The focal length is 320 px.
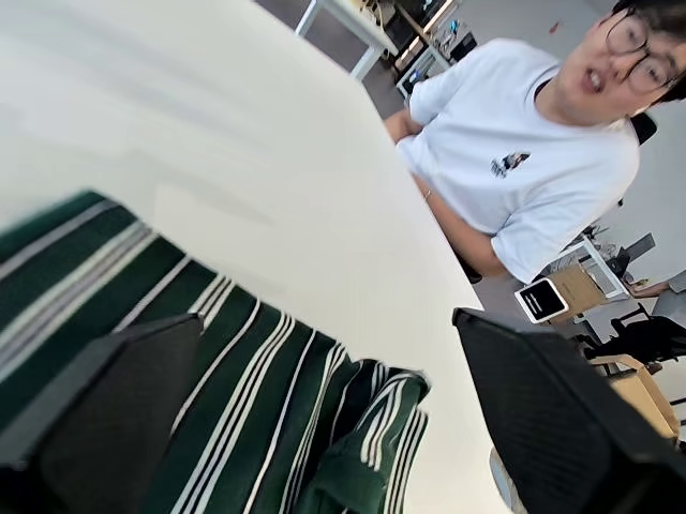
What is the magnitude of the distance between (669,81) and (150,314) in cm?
78.7

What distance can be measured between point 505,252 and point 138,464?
76.2 cm

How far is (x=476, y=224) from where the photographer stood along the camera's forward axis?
0.74m

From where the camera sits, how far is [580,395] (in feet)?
0.18

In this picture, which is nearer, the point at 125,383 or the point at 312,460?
the point at 125,383

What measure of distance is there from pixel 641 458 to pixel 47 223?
0.21 metres

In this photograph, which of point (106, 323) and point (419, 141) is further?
point (419, 141)

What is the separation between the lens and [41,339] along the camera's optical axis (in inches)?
4.92

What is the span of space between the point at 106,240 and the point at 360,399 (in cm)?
16.2

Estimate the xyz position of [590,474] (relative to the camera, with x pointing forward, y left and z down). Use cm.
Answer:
(5.2, -4.1, 3.2)

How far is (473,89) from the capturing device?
29.08 inches

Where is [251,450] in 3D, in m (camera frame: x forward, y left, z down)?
(0.149, 0.040, 0.077)

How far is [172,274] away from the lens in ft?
0.56

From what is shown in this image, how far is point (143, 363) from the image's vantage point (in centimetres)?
7.3

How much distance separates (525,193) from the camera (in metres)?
0.69

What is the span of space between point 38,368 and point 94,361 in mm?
87

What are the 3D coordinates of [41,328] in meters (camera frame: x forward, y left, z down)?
(0.127, 0.117, 0.019)

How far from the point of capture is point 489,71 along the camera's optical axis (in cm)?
71.9

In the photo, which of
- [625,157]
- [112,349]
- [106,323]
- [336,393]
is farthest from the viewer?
[625,157]

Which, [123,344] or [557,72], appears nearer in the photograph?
[123,344]

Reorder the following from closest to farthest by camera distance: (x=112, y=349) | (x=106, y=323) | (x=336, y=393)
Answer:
(x=112, y=349)
(x=106, y=323)
(x=336, y=393)

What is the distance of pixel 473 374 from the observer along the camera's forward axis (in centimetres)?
9.2
